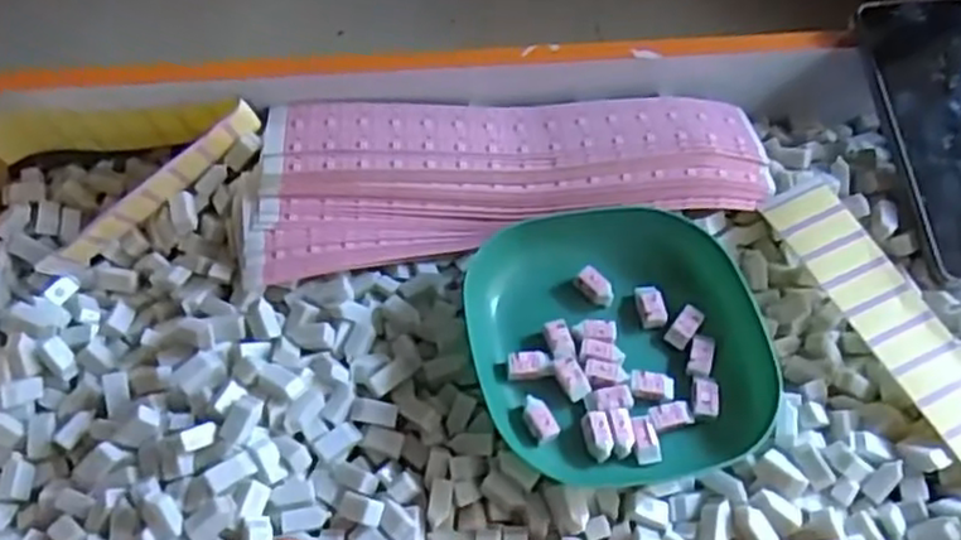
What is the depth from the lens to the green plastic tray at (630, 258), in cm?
40.1
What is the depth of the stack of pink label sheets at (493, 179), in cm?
45.2
